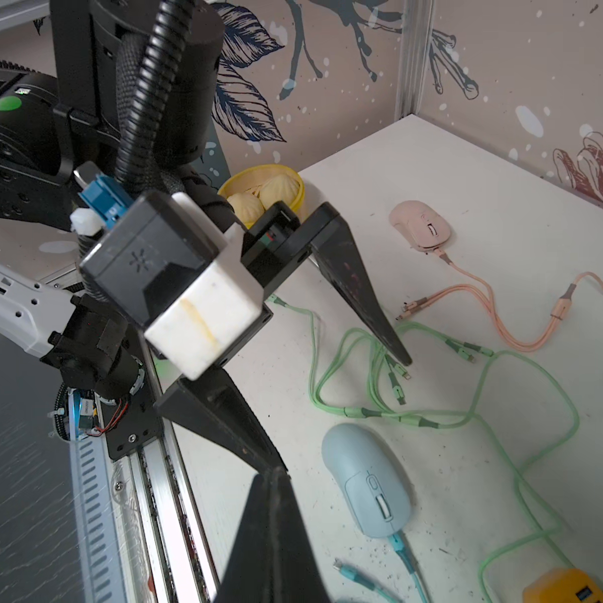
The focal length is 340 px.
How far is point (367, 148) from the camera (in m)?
0.725
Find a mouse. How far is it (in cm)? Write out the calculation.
Location: (359, 463)
Opposite edges: (342, 492), (393, 464)
Apparent span = √((393 - 342)² + (492 - 464)²) = 58 px
True span ≈ 6.2 cm
Depth = focal length × true span / apparent span = 340 × 6.2 / 58 = 36.3 cm
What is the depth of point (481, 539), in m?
0.323
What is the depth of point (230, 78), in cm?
61.2
